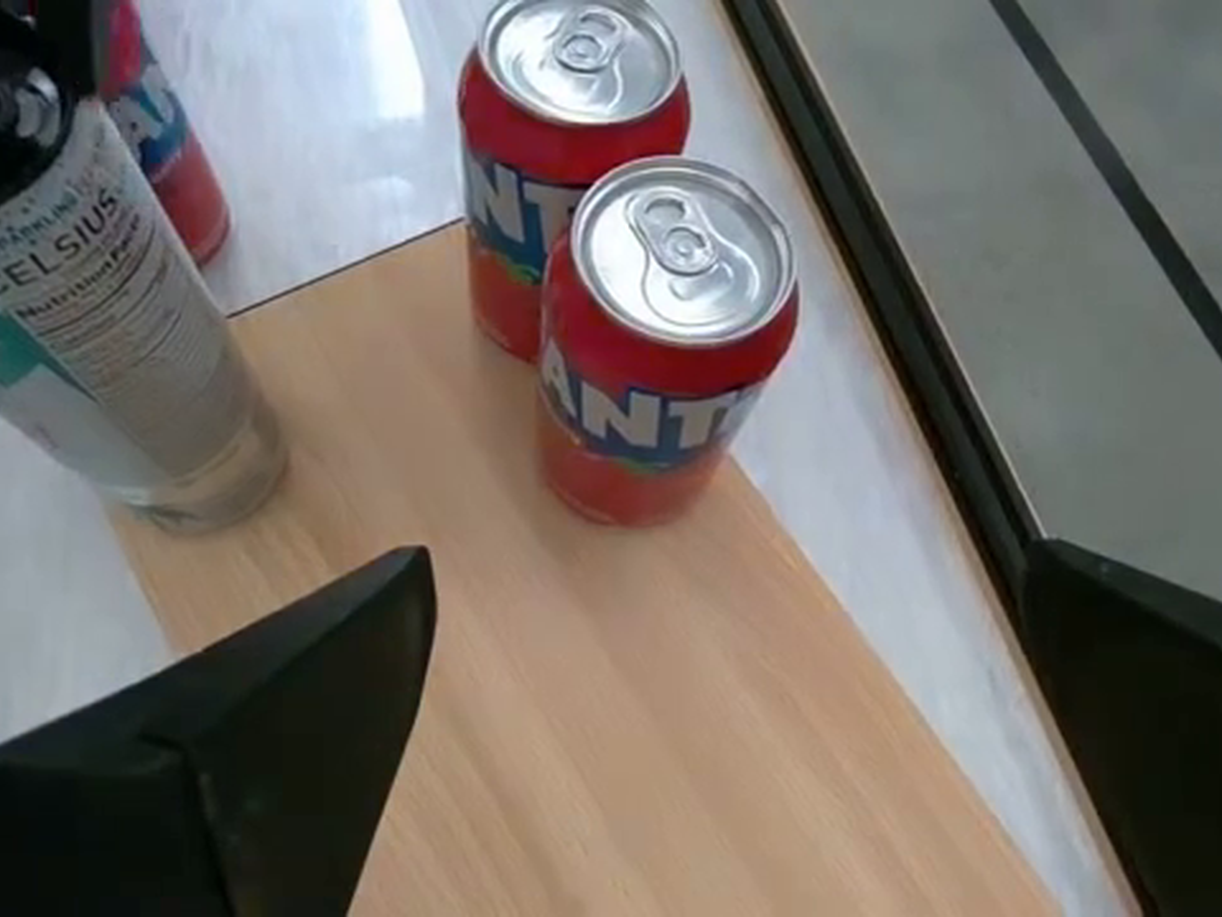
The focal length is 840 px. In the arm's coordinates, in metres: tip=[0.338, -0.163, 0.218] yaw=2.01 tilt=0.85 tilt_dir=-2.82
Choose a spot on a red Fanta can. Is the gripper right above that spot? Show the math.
Red Fanta can: at (668, 296)
Where the gripper would land: (600, 775)
Gap right in the image ≈ 0.001 m
Gap up in the image ≈ 0.090 m
Image right, in the arm's axes = (cos(yaw), sin(yaw)) = (cos(2.01), sin(2.01)) = (-0.425, 0.905)
Image up, in the arm's axes = (-sin(yaw), cos(yaw)) = (-0.905, -0.425)
Move = gap right × image right + gap up × image up = 0.001 × (-0.425, 0.905) + 0.090 × (-0.905, -0.425) = (-0.082, -0.037) m
Goal = tip + move = (0.338, -0.163) + (-0.082, -0.037) = (0.256, -0.200) m
Length of the move = √((-0.082)² + (-0.037)²) = 0.090 m
Lined up (within 0.02 m)? 0.090 ≥ 0.02, so no
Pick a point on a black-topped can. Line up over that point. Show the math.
Black-topped can: at (14, 258)
Where the gripper would land: (600, 775)
Gap right in the image ≈ -0.123 m
Gap up in the image ≈ 0.067 m
Image right, in the arm's axes = (cos(yaw), sin(yaw)) = (cos(2.01), sin(2.01)) = (-0.425, 0.905)
Image up, in the arm's axes = (-sin(yaw), cos(yaw)) = (-0.905, -0.425)
Move = gap right × image right + gap up × image up = -0.123 × (-0.425, 0.905) + 0.067 × (-0.905, -0.425) = (-0.008, -0.140) m
Goal = tip + move = (0.338, -0.163) + (-0.008, -0.140) = (0.330, -0.303) m
Length of the move = √((-0.008)² + (-0.140)²) = 0.140 m
Already lined up (within 0.02 m)? 0.140 ≥ 0.02, so no
